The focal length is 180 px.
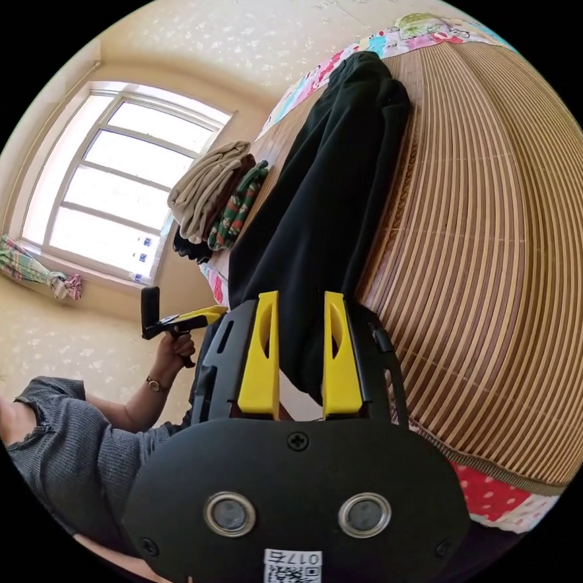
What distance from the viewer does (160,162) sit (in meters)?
1.138

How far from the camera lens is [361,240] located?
0.513 feet

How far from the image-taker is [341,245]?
0.547ft

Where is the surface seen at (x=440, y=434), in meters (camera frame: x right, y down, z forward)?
(0.089, 0.084, 0.067)

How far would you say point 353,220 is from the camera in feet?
0.543

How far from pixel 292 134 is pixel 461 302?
615mm

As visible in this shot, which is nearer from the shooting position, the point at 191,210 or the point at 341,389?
the point at 341,389

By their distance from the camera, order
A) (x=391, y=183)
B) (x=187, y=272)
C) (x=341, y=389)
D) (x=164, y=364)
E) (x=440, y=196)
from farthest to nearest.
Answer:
1. (x=187, y=272)
2. (x=164, y=364)
3. (x=391, y=183)
4. (x=440, y=196)
5. (x=341, y=389)

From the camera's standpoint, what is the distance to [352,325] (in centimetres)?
9.0

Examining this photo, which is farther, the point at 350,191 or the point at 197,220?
the point at 197,220

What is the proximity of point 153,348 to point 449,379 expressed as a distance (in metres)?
1.512

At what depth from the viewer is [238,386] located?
0.210 feet

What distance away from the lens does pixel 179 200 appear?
441 millimetres

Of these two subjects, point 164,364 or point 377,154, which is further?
point 164,364

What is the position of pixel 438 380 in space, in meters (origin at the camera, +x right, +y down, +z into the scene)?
(0.089, 0.053, 0.083)

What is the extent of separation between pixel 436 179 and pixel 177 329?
45.0cm

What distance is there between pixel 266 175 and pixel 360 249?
0.468 metres

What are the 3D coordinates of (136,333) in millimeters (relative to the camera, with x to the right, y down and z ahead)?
(-1169, 295, 1090)

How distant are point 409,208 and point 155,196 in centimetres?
178.3

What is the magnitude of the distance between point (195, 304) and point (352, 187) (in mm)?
1593

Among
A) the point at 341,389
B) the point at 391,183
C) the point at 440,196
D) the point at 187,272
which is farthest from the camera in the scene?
the point at 187,272

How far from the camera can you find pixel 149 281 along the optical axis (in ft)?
4.135

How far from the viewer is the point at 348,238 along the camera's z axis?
166 mm
